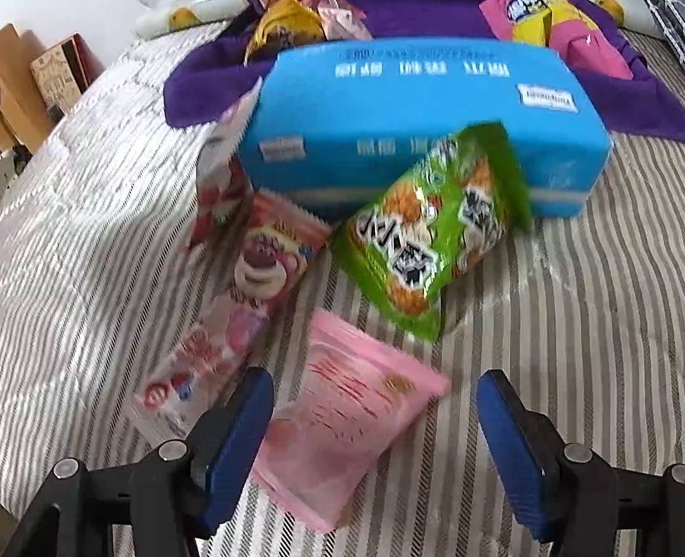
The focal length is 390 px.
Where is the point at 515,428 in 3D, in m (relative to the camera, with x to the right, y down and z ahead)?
(0.040, 0.035, 0.080)

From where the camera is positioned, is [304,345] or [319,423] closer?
[319,423]

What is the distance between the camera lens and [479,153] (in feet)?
0.421

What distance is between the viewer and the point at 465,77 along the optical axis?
0.472ft

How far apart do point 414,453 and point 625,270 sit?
0.130 metres

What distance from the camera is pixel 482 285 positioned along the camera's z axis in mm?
159

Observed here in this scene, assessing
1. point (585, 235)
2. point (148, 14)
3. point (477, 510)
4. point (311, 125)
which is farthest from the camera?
point (148, 14)

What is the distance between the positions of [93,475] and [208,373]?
3.09 inches

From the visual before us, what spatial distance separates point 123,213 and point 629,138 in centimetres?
34.3

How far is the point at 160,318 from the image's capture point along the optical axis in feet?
0.586

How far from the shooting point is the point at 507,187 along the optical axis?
14.3cm

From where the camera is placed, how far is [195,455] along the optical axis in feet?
0.242

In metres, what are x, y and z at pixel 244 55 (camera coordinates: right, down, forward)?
(-0.085, -0.184, 0.278)

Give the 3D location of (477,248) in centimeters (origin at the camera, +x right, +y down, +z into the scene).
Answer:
(4.9, -1.1, 13.6)

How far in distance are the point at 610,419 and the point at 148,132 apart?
1.159 feet

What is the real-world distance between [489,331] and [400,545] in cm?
9.1

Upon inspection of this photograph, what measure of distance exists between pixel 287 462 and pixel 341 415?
0.085 ft

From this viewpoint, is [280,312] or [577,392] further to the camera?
[280,312]

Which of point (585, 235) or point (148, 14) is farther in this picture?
point (148, 14)

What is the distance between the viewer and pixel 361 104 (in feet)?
0.473

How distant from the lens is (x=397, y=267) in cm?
14.0

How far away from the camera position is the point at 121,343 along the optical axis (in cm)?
17.5

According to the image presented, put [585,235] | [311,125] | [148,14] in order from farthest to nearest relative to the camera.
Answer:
[148,14] > [585,235] > [311,125]
